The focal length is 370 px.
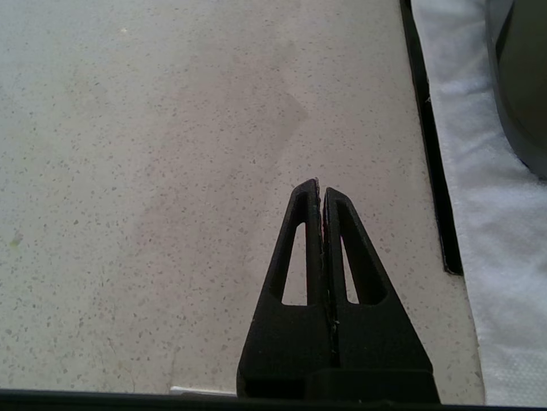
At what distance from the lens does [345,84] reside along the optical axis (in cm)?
42.1

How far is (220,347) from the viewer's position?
10.62 inches

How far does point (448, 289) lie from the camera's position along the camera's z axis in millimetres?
294

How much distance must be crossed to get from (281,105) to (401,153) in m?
0.136

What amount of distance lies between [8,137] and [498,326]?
0.471m

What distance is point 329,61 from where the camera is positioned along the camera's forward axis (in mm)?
441

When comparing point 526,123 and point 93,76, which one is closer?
point 526,123

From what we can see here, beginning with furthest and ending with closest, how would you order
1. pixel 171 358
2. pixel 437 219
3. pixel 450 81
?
pixel 450 81
pixel 437 219
pixel 171 358

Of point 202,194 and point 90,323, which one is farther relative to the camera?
point 202,194

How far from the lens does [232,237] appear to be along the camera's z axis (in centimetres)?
31.5

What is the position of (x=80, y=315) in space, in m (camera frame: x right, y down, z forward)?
(-0.146, 0.084, 0.281)

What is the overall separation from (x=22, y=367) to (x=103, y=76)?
301 millimetres

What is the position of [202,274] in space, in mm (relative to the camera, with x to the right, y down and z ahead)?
(-57, 55, 298)

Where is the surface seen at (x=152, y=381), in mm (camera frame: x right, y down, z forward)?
(-85, 123, 258)

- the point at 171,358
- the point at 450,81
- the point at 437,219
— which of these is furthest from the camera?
the point at 450,81

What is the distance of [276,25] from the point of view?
1.569 ft

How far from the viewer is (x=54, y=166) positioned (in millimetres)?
352

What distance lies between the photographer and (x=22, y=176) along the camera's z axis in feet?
1.135

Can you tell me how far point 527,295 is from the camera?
0.935 feet

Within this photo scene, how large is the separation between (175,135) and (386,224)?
0.221 meters

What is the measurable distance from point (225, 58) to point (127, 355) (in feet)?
1.097

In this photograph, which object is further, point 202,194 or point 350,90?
point 350,90

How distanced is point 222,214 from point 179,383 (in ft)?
0.449
